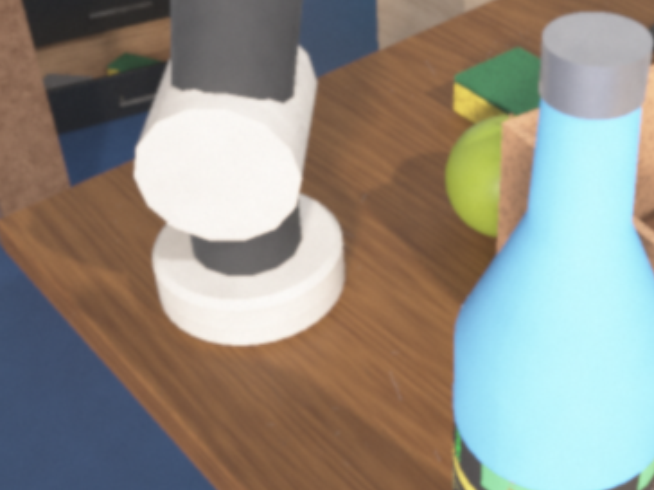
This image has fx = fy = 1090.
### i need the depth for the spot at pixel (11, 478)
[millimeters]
The camera is separated from the spot at pixel (11, 478) by 1615 millimetres.

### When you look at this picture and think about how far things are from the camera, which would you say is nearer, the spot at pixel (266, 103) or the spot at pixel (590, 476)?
Of the spot at pixel (266, 103) and the spot at pixel (590, 476), the shallower in depth is the spot at pixel (590, 476).

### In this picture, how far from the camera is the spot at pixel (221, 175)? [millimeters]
The z-distance from the camera to the spot at pixel (221, 175) is 563 millimetres.

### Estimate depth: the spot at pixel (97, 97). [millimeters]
Measured from the camera, the spot at pixel (97, 97) is 2241 millimetres away.

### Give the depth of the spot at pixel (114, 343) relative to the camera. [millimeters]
The spot at pixel (114, 343) is at a depth of 643 millimetres.

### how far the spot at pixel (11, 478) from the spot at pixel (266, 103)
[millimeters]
The distance separating the spot at pixel (11, 478) and the spot at pixel (266, 103) is roughly 1210 millimetres.

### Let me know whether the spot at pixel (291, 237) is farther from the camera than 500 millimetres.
Yes.

